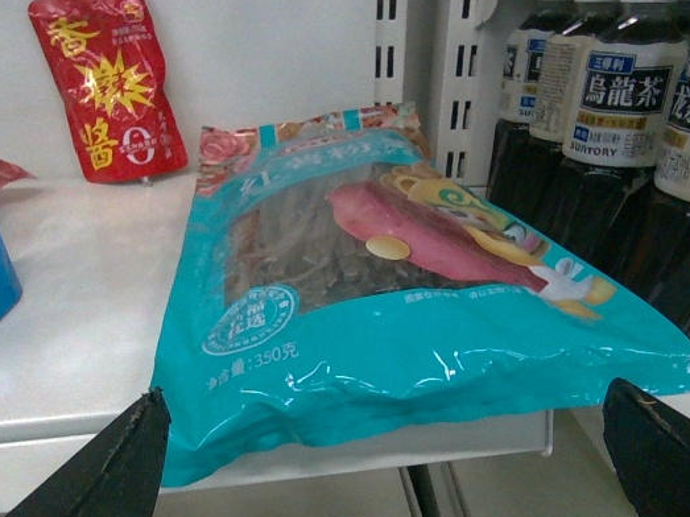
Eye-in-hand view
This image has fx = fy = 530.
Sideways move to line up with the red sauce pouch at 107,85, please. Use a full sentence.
Taken left-right from the claw, the red sauce pouch at 107,85 is located 19.7 centimeters left.
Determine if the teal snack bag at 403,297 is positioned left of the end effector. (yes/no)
No.
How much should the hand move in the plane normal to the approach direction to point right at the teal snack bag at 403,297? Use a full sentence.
To center the teal snack bag at 403,297 on the tool axis, the gripper moves 1.8 centimeters right and 3.7 centimeters down.
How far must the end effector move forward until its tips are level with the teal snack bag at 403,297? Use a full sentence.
In the gripper's forward direction, the gap from the tips to the teal snack bag at 403,297 measures 10.8 centimeters.
